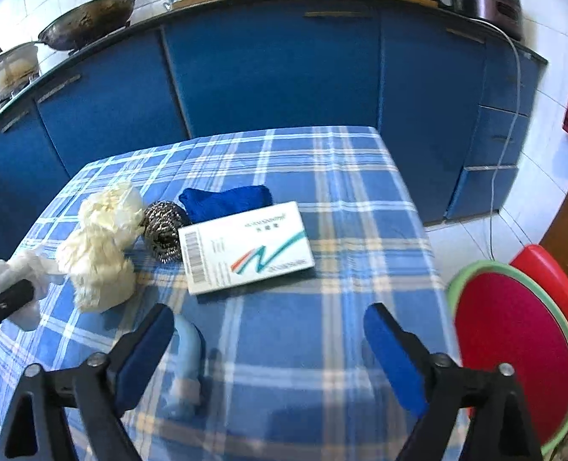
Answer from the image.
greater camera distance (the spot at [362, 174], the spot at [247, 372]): The spot at [362, 174]
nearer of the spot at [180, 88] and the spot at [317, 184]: The spot at [317, 184]
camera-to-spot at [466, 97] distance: 555 millimetres
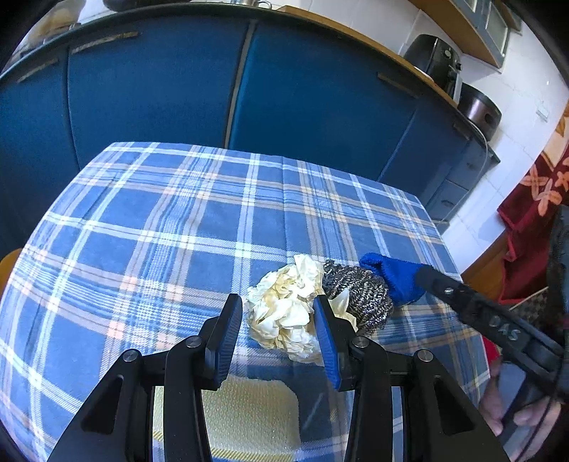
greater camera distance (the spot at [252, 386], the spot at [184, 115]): The spot at [184, 115]
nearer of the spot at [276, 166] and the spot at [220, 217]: The spot at [220, 217]
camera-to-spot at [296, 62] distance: 322 millimetres
